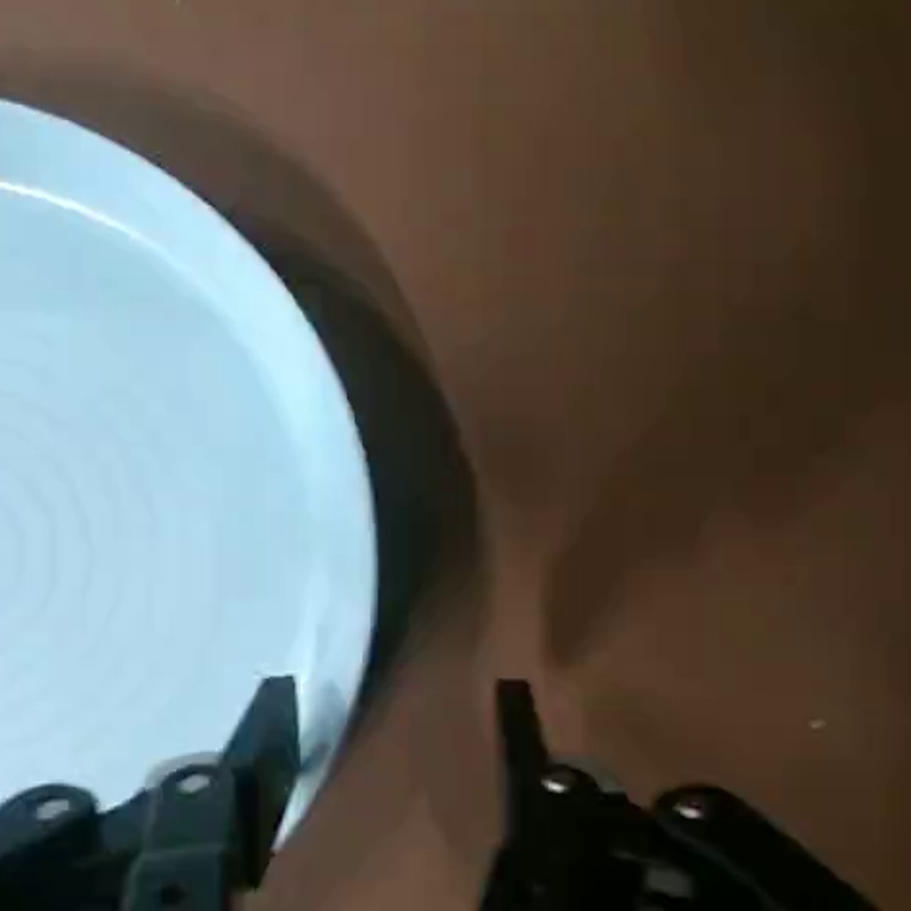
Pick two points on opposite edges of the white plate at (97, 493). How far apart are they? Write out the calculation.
Real span: about 13.9 cm
Edges: (97, 136), (97, 795)
Apparent span = 795 - 136 = 659 px
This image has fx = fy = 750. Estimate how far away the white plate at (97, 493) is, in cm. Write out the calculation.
Distance from the camera = focal length * real span / apparent span = 750 * 13.9 / 659 = 15.8 cm
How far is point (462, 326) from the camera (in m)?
0.165
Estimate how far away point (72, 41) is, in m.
0.156
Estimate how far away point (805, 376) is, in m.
0.173
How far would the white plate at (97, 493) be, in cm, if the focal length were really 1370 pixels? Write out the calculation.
Distance from the camera = focal length * real span / apparent span = 1370 * 13.9 / 659 = 28.9 cm
